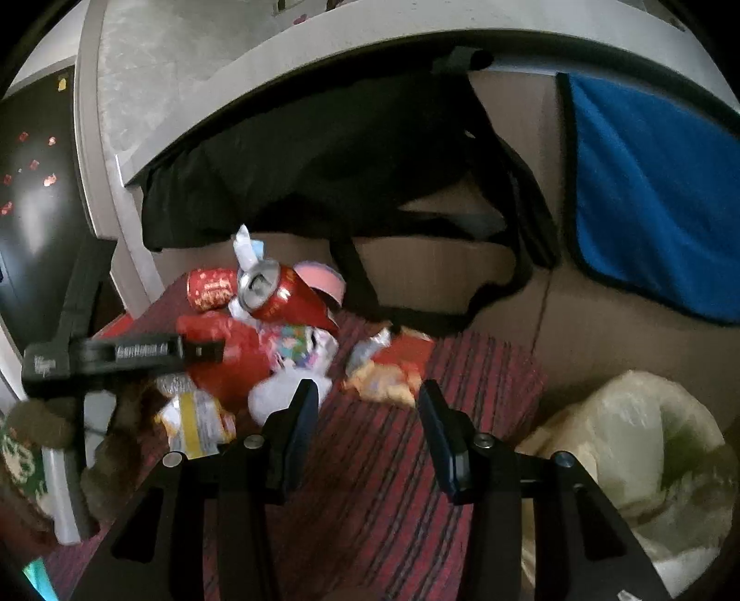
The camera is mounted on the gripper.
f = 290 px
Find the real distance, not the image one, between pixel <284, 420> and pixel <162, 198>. 539mm
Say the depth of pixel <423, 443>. 192mm
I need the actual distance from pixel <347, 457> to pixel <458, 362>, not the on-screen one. 132mm
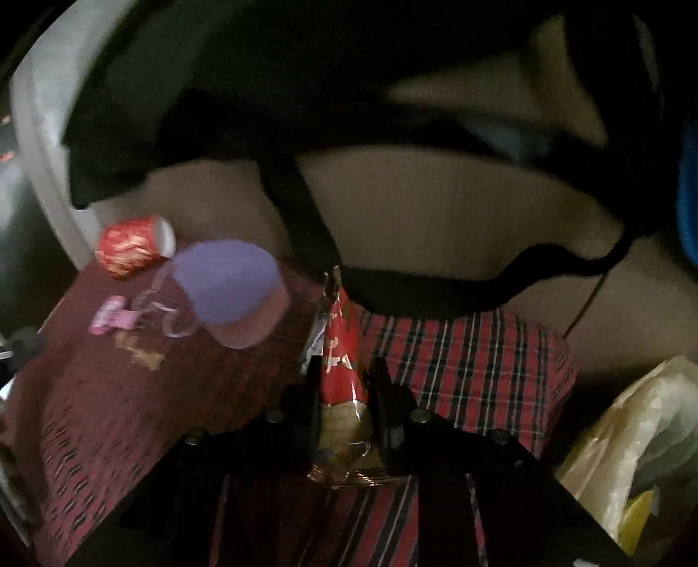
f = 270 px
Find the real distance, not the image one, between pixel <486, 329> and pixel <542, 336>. 44mm
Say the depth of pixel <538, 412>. 115mm
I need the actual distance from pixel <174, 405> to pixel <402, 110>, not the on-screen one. 228mm
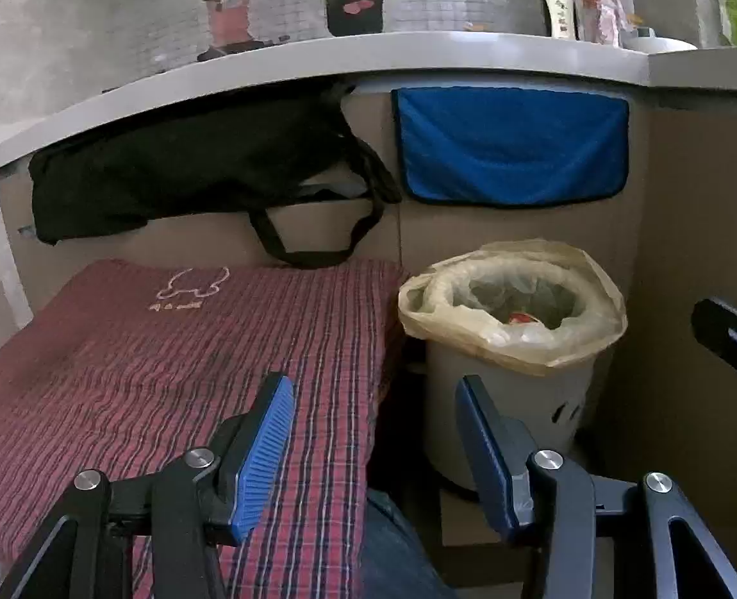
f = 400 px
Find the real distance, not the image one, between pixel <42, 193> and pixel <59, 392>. 474mm
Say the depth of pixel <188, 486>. 67mm
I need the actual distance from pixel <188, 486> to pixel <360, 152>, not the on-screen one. 493mm
